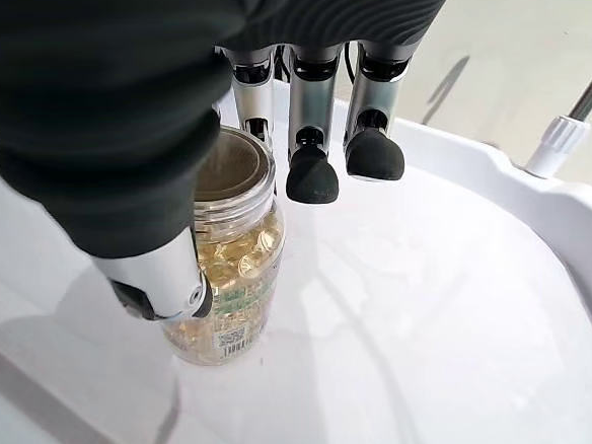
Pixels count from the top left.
Along the camera's viewing axis, the bottle seen at (226, 270) is 99 millimetres out.
Along the camera's viewing axis, pixel (37, 374) is 123 millimetres out.
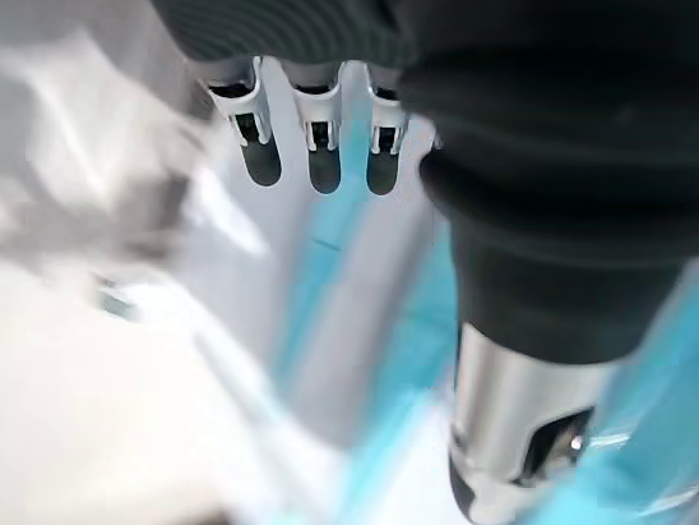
Along the camera's viewing axis, pixel (29, 228) is 504 millimetres out.
Along the camera's viewing axis, pixel (144, 293) is 474 millimetres out.
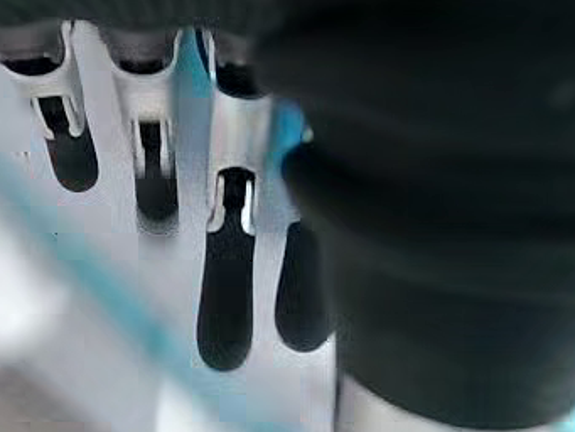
Along the camera's viewing axis, the blurred blue-edged drawer seen at (107, 306) is 292 millimetres out.
Along the camera's viewing axis, pixel (32, 245) is 293 millimetres out.
